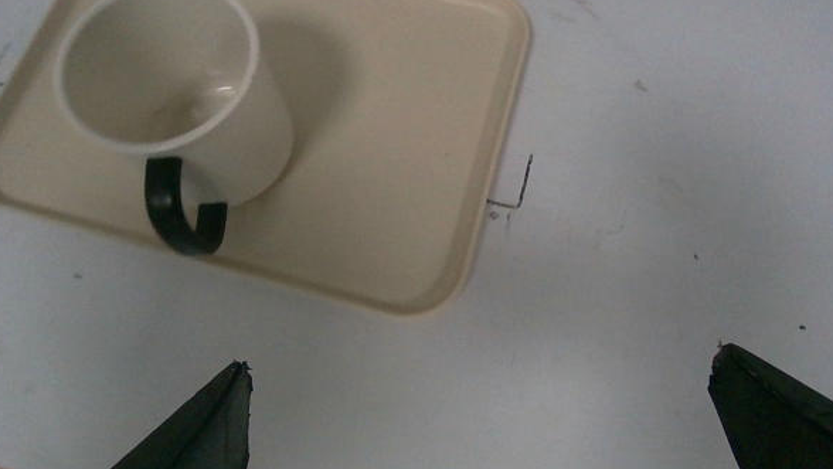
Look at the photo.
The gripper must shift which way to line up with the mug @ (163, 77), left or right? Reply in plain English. Hmm, left.
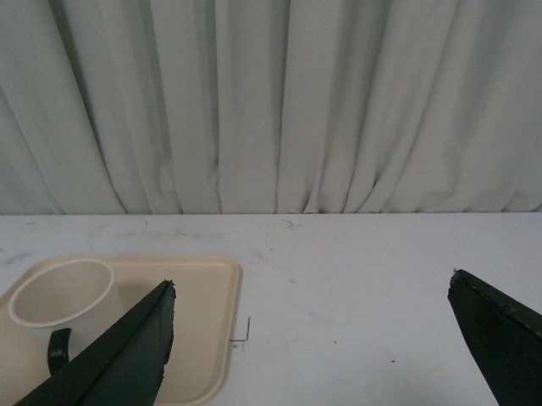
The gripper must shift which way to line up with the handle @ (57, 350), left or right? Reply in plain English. Hmm, left.
